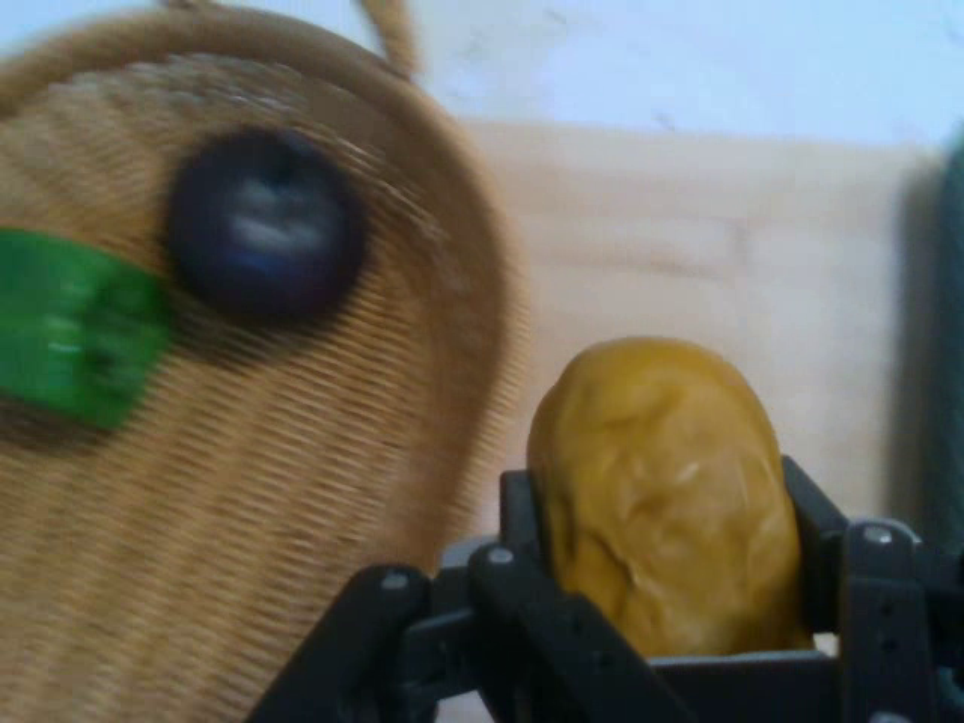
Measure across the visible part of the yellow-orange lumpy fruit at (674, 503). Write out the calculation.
True size ≈ 4.2 cm
Endpoints: (547, 534), (782, 477)
Size in the image = √((782 - 547)² + (534 - 477)²) = 242 px
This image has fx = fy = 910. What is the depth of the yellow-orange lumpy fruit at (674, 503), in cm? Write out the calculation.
Depth = focal length · true size / size in the image = 910 · 4.2 / 242 = 15.8 cm
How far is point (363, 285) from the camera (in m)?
0.382
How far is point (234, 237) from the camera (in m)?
0.334
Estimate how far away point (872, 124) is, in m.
0.398
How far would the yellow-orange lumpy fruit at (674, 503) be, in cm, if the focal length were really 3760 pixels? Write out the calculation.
Depth = focal length · true size / size in the image = 3760 · 4.2 / 242 = 65.3 cm
